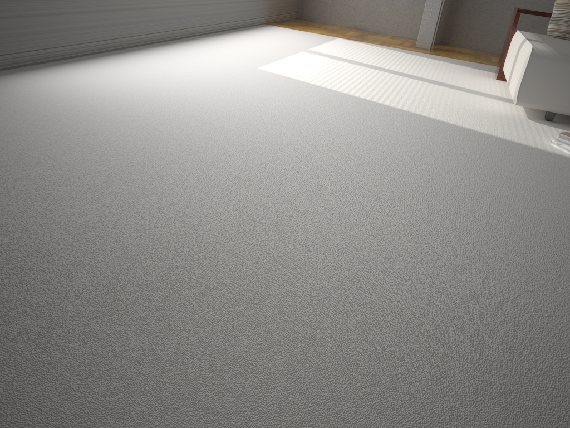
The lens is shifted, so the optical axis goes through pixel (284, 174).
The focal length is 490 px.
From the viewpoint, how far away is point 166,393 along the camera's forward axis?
3.39 feet

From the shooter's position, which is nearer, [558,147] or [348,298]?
[348,298]

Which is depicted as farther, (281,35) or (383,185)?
(281,35)

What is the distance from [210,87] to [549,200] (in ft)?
7.09

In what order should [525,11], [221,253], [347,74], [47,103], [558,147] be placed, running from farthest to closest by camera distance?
[525,11]
[347,74]
[558,147]
[47,103]
[221,253]

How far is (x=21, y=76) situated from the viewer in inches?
119

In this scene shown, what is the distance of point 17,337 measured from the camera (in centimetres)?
112

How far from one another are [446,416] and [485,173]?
5.48ft

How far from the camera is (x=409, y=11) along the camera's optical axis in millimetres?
7452

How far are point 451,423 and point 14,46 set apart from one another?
320 centimetres

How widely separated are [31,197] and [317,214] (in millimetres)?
1012

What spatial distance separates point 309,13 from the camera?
26.2 feet

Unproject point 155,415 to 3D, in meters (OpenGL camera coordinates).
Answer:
(-0.26, -0.48, -0.98)

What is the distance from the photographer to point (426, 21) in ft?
21.4

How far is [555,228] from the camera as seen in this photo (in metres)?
2.02

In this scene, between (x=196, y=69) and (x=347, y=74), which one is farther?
(x=347, y=74)

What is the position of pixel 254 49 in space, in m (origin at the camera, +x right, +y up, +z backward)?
(-0.31, 1.24, -4.90)

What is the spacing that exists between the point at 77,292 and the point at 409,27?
7.18m

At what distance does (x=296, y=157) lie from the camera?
2365mm

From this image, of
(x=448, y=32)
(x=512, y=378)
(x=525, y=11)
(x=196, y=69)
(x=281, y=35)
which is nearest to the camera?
(x=512, y=378)

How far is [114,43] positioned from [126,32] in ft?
0.57

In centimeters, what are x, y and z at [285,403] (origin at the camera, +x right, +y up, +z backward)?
(0, -49, -105)

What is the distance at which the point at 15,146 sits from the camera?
6.78ft
